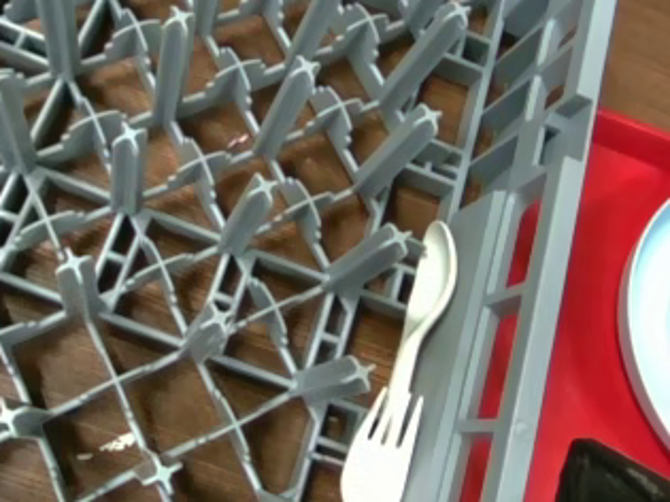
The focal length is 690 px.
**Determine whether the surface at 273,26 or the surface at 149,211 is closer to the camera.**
The surface at 149,211.

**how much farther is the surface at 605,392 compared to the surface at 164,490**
8.2 cm.

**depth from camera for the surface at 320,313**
32.6 cm.

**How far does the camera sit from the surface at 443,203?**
36.9 cm.

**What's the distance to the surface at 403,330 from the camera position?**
34.3 cm.

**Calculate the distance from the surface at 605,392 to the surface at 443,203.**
12.5 cm.

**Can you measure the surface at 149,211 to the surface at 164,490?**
12.4 cm.

